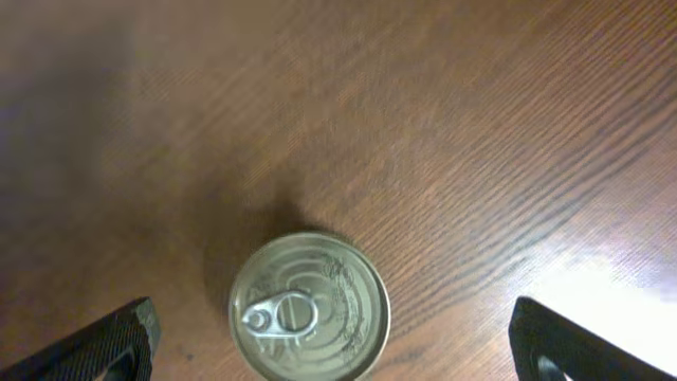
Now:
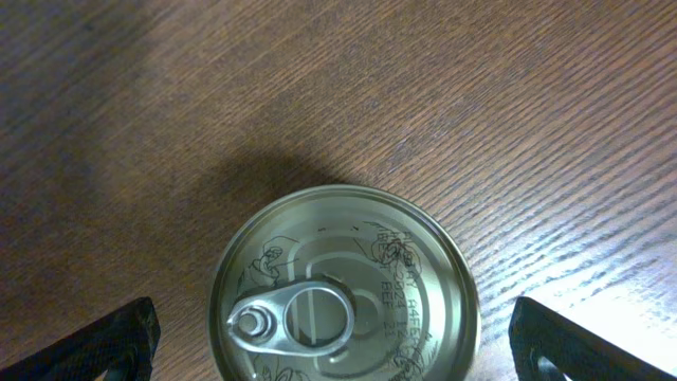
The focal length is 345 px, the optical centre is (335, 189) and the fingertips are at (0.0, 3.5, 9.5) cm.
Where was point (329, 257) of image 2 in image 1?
[299, 276]
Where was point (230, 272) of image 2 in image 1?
[242, 289]
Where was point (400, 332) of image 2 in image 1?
[345, 318]
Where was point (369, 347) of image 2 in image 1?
[328, 328]
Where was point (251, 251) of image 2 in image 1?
[253, 276]
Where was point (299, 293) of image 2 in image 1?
[283, 299]
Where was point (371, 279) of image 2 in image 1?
[325, 287]
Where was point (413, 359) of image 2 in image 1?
[354, 334]
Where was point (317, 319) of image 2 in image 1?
[295, 314]
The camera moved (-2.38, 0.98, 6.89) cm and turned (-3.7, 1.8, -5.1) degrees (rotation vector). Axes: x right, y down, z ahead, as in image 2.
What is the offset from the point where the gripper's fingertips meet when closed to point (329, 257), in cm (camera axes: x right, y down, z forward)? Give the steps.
Same point in image 1: (299, 276)
Lens distortion: small
Without the rotation = (299, 276) rotated by (3.7, -1.8, 5.1) degrees = (282, 249)
Disparity in x = 282 - 329 = -47 px
Pixels from centre = 282 - 335 = -53 px
Depth = (focal length * move right - pixels from centre * move ahead) / disparity = (345 * (-2.38) - (-53) * 6.89) / (-47) = (-821.1 - (-365.17)) / (-47) = -455.93 / (-47) = 9.7 cm
Right of the camera = (x - centre x) * depth / focal length = (329 - 335) * 9.7 / 345 = -0.2 cm
Down from the camera = (y - centre y) * depth / focal length = (257 - 189) * 9.7 / 345 = 1.9 cm
Offset = (right, down, depth) - fingertips = (-0.2, 1.9, 9.7) - (0.0, 3.5, 9.5) = (-0.2, -1.6, 0.2) cm
If I closed now, would that point be between the fingertips? maybe
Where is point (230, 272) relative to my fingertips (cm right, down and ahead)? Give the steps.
Same point in image 1: (242, 289)
Lens distortion: small, but the shift is too small to rely on once the turn is undone
Estimated depth: about 9.8 cm
Right of the camera = (x - centre x) * depth / focal length = (230 - 335) * 9.8 / 345 = -3.0 cm
Down from the camera = (y - centre y) * depth / focal length = (272 - 189) * 9.8 / 345 = 2.4 cm
Offset = (right, down, depth) - fingertips = (-3.0, 2.4, 9.8) - (0.0, 3.5, 9.5) = (-3.0, -1.1, 0.3) cm
If I closed now, would that point be between the fingertips? maybe
